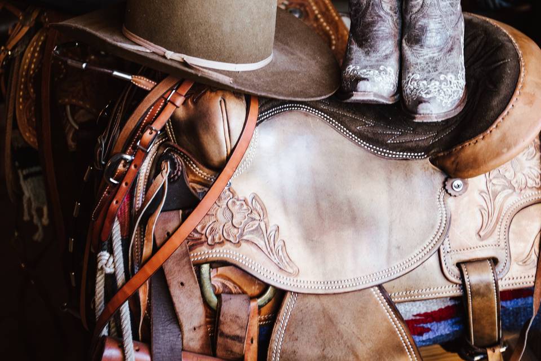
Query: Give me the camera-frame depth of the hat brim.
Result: 0.803 m
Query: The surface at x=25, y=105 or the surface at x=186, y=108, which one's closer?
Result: The surface at x=186, y=108
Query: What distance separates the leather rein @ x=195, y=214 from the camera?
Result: 0.767 m
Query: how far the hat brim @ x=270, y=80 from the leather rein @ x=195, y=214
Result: 0.188 m
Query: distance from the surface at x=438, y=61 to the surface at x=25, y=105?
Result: 0.621 m
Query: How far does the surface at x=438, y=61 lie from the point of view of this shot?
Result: 0.811 m
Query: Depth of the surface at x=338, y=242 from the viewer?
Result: 0.815 m
